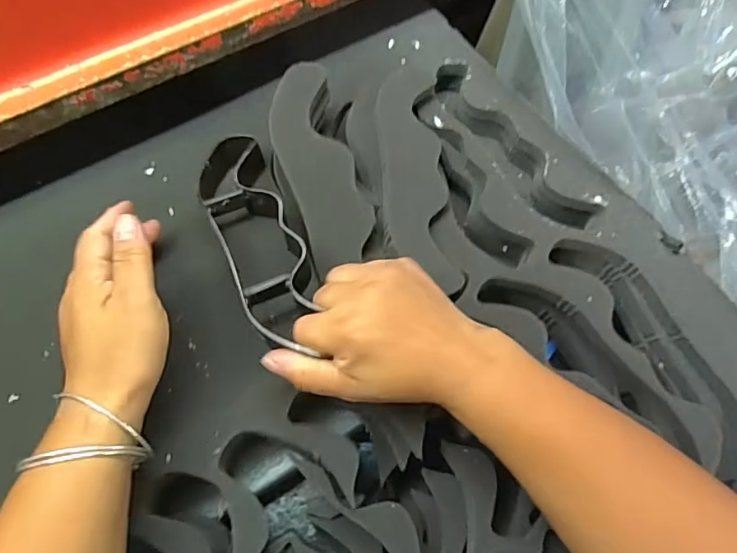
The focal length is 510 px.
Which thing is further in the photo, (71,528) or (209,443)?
(209,443)

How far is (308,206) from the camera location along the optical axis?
38.5 centimetres

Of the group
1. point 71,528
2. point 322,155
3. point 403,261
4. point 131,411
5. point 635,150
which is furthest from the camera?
point 635,150

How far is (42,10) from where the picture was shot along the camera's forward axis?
1.106 feet

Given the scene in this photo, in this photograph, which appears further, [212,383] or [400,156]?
[400,156]

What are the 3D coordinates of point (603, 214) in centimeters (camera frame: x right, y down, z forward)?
(19.1, -5.1, 41.9)

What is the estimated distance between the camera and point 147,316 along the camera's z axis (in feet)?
0.978

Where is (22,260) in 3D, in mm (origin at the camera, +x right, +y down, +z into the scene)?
(-284, -13, 423)

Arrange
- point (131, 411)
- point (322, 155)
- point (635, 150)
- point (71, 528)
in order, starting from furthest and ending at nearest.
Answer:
point (635, 150) > point (322, 155) > point (131, 411) > point (71, 528)

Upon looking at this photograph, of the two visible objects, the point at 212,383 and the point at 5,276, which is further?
the point at 5,276

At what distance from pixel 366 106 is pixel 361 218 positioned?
0.110 metres

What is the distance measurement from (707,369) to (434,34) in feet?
1.244

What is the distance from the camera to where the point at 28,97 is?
1.200 ft

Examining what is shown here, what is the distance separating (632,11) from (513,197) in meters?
0.223

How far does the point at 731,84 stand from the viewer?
48.6cm

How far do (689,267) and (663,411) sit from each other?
0.377 feet

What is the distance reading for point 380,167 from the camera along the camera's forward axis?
0.414m

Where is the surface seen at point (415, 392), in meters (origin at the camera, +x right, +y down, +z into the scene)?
(0.028, 0.069, 0.307)

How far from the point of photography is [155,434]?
33.9 centimetres

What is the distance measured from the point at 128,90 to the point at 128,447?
0.265m

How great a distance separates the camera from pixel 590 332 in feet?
1.273

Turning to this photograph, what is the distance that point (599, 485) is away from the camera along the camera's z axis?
28.2cm

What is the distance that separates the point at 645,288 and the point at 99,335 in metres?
0.385
